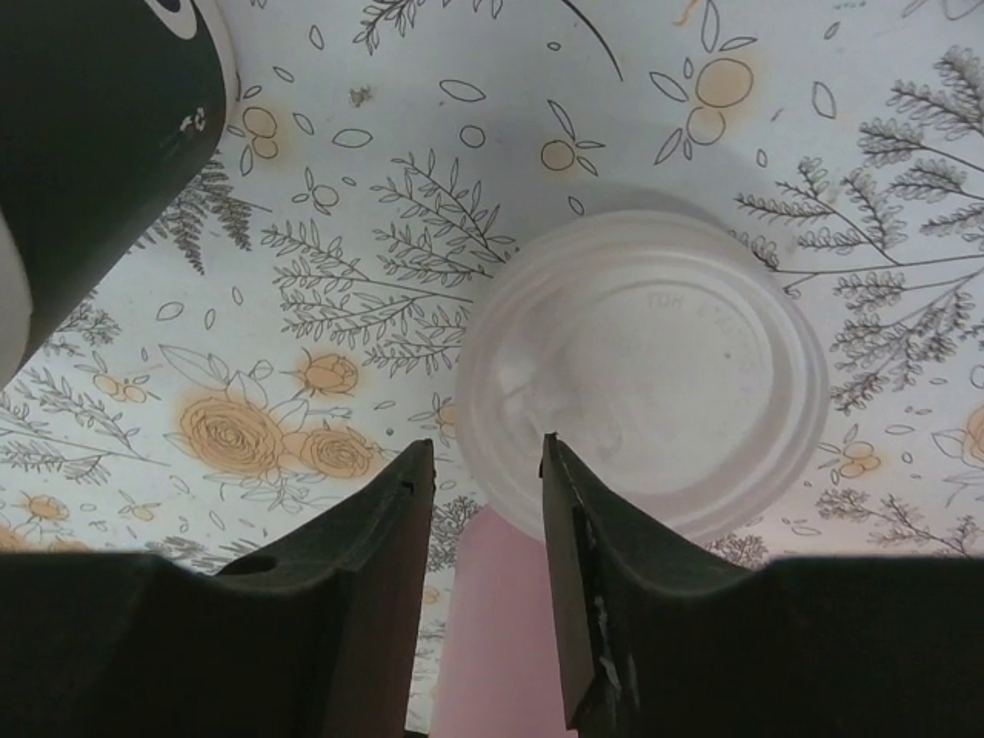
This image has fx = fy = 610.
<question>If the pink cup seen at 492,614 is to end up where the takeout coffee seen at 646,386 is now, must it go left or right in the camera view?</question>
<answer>Right</answer>
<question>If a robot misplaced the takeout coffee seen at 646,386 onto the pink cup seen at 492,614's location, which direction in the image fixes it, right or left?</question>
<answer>Right</answer>
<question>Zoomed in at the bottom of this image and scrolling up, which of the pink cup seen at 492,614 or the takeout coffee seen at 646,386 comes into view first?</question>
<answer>The pink cup</answer>
